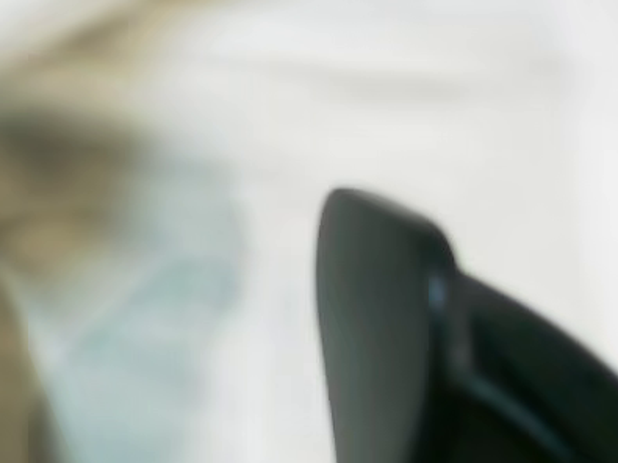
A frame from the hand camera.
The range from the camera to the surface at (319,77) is 14.6 cm.
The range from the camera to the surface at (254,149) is 13.9 cm.
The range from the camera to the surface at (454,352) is 8.2 cm.
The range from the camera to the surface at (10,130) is 12.4 cm.
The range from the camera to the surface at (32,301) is 12.0 cm.
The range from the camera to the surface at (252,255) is 13.5 cm.
